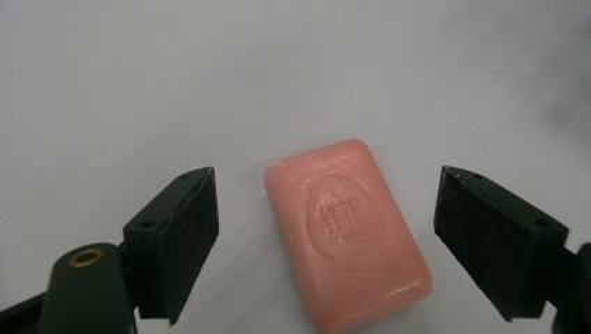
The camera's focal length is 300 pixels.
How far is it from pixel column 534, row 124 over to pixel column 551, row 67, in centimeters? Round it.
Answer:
5
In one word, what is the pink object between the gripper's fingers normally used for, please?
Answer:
Washing
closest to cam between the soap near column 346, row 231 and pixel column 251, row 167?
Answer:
soap near column 346, row 231
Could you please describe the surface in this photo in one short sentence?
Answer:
It is a plain, smooth, whitish-grey surface.
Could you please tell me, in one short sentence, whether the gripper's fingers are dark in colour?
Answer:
Yes, the gripper's fingers are dark.
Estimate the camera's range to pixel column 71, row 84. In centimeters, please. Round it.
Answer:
19
